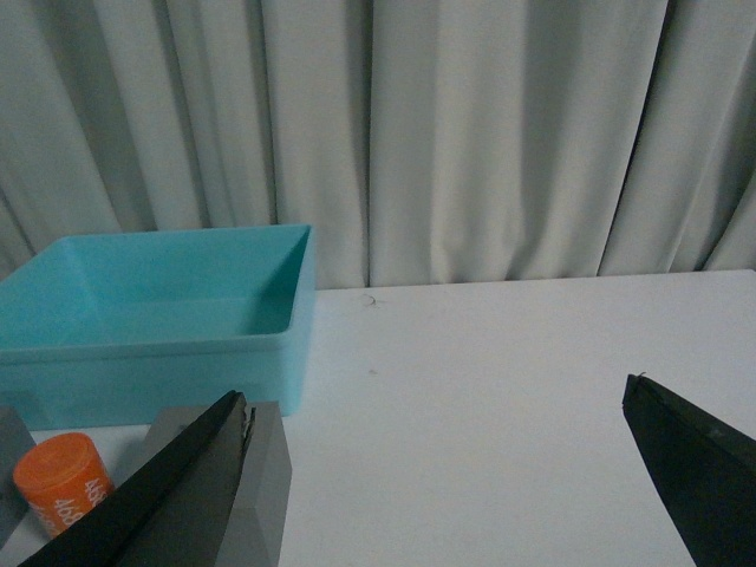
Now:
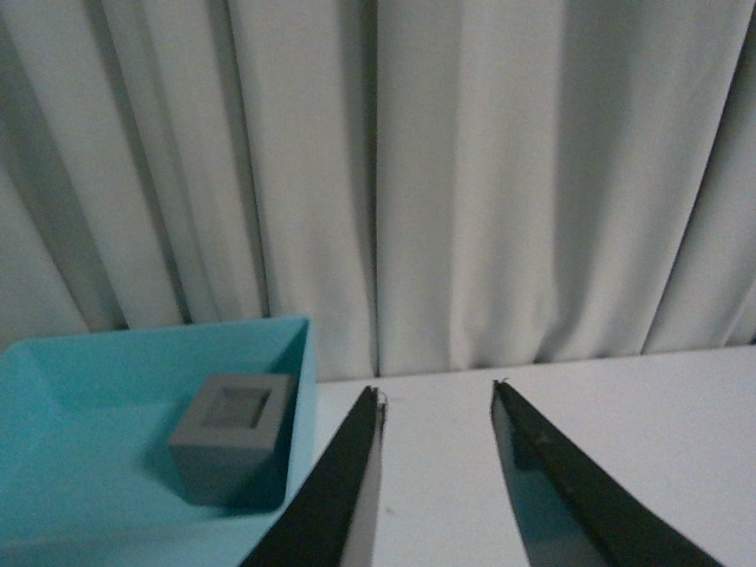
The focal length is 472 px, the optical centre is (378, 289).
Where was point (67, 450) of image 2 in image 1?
[102, 330]
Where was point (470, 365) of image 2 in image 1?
[448, 279]
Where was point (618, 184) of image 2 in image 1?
[572, 114]
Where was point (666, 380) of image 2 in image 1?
[615, 296]
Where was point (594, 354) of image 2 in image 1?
[557, 274]
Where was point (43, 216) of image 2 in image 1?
[89, 126]
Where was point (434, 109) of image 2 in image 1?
[419, 39]
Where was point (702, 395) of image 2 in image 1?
[643, 306]
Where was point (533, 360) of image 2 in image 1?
[504, 278]
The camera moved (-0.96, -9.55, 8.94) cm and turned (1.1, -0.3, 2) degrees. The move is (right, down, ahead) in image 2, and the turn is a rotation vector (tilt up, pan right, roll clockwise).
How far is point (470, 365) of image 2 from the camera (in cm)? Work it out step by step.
In image 1: (448, 279)
Lens distortion: small
Without the rotation = (448, 279) rotated by (-1.1, 0.3, -2) degrees = (450, 286)
Parallax in y = 286 - 365 = -79 px
Pixels from centre = 286 - 289 = -3 px
Depth = (focal length * move down - pixels from centre * move ahead) / parallax = (472 * (-9.55) - (-3) * 8.94) / (-79) = (-4507.6 - (-26.82)) / (-79) = -4480.78 / (-79) = 56.7 cm
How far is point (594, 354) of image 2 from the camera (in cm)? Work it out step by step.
In image 1: (557, 274)
Lens distortion: small
Without the rotation = (557, 274) rotated by (-1.1, 0.3, -2) degrees = (559, 277)
Parallax in y = 277 - 354 = -77 px
Pixels from centre = 277 - 289 = -12 px
Depth = (focal length * move down - pixels from centre * move ahead) / parallax = (472 * (-9.55) - (-12) * 8.94) / (-77) = (-4507.6 - (-107.28)) / (-77) = -4400.32 / (-77) = 57.1 cm
